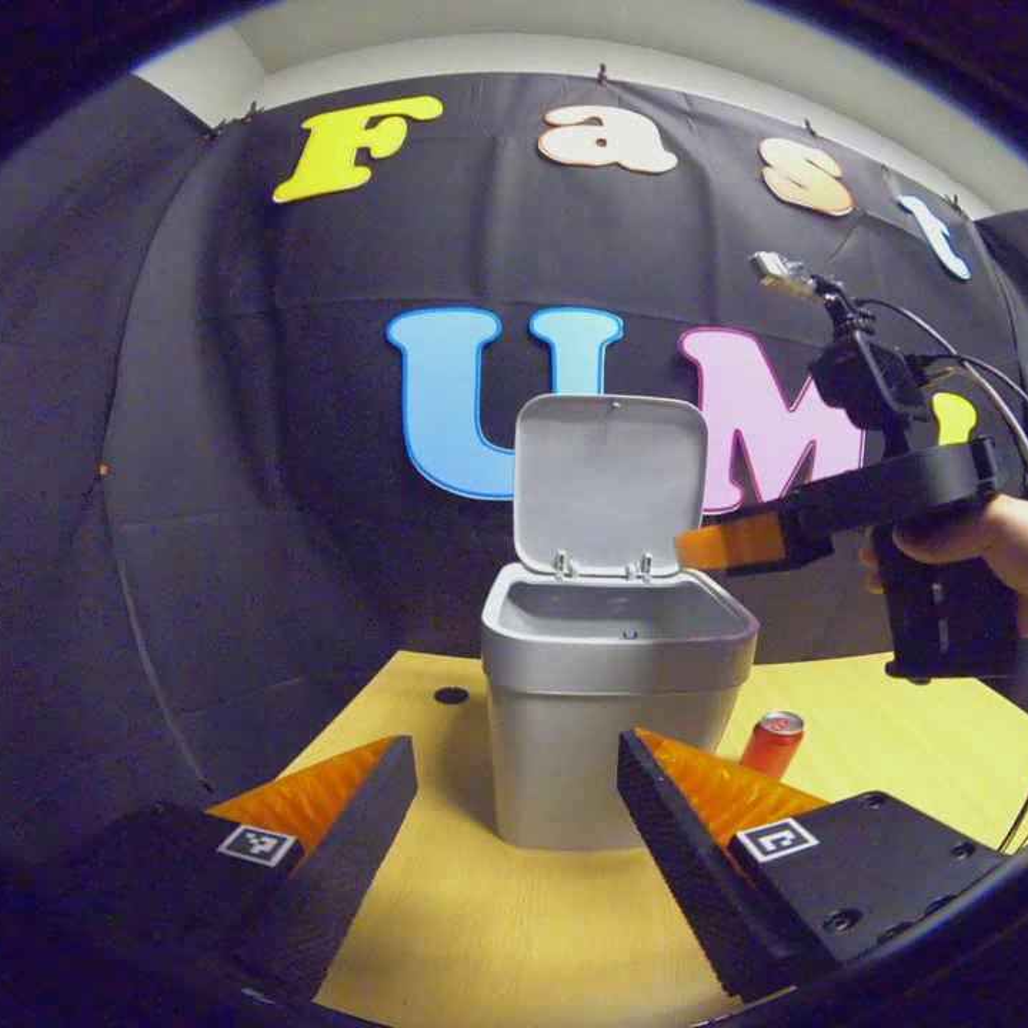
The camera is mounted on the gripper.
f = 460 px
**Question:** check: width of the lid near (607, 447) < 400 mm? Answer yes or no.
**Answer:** Yes

